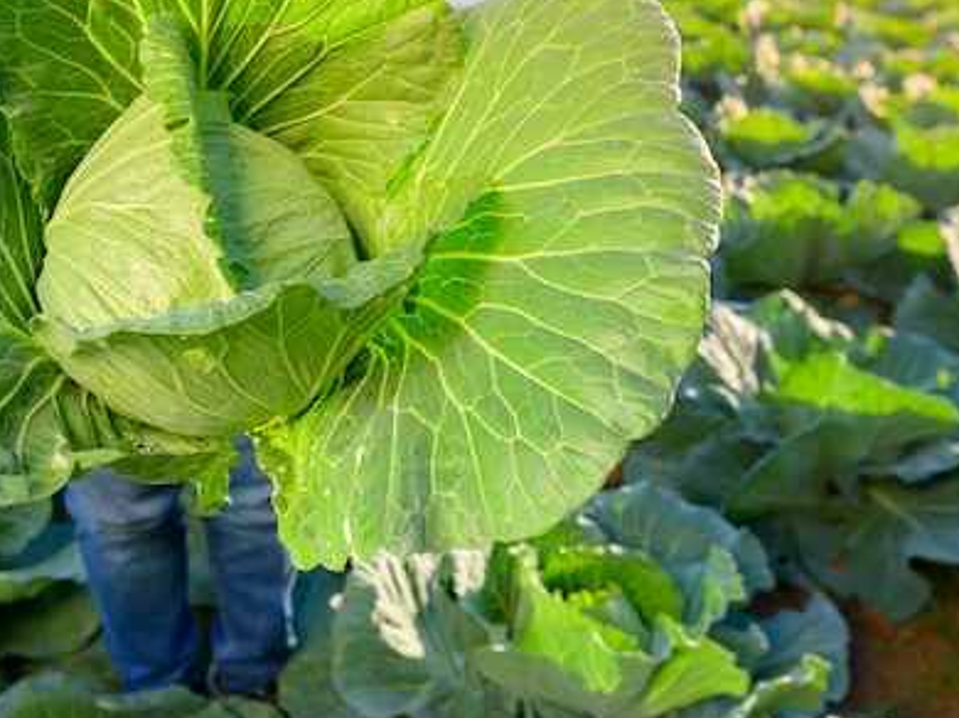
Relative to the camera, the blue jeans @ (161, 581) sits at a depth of 266.1 centimeters.
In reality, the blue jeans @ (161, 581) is 38.2 centimeters wide.
